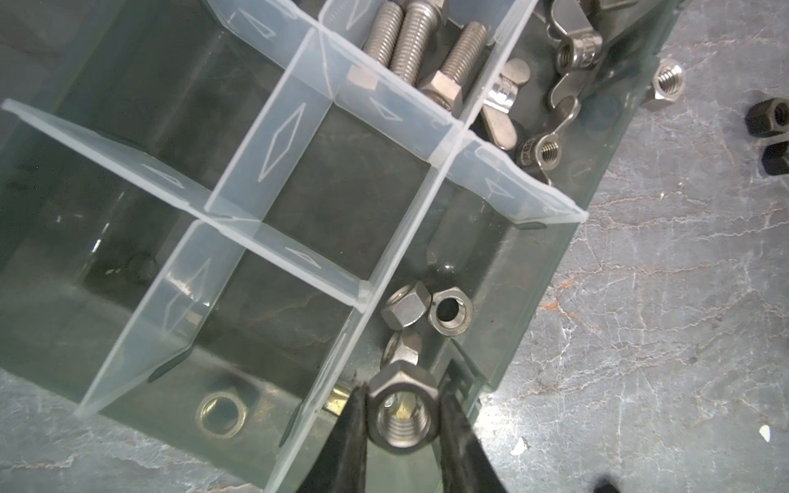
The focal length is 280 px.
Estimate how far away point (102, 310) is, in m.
0.138
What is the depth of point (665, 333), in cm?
18.5
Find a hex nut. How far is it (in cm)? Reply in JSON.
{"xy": [398, 430], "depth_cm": 8.8}
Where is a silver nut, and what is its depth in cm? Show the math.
Position in the image: (407, 307)
Endpoints: (384, 321), (428, 291)
Apparent span = √((428 - 384)² + (321 - 291)²) = 53 px
Physical span ≈ 2.6 cm
Distance from the camera = focal length · physical span / apparent span = 280 · 2.6 / 53 = 13.7 cm
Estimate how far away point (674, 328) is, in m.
0.186
